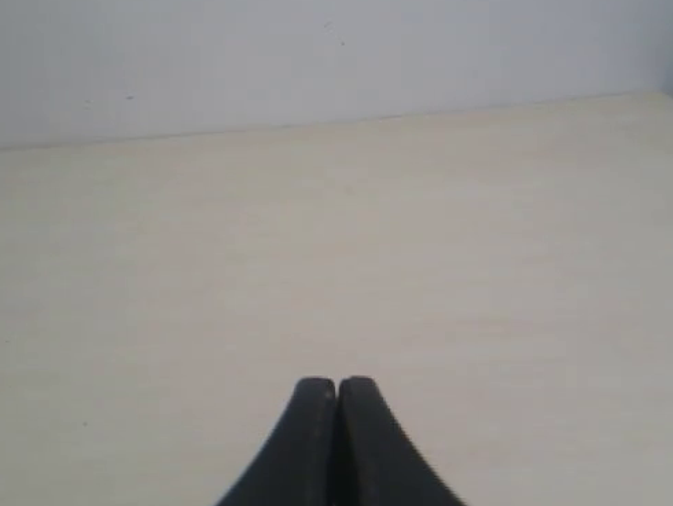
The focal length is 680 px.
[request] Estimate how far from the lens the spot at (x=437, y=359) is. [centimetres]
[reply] about 37.9 centimetres
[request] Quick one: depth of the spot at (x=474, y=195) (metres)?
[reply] about 0.524 metres
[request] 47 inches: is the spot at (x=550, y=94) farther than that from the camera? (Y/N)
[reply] N
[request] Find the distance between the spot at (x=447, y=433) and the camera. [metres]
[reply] about 0.336 metres
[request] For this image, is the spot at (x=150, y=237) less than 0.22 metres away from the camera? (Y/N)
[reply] N
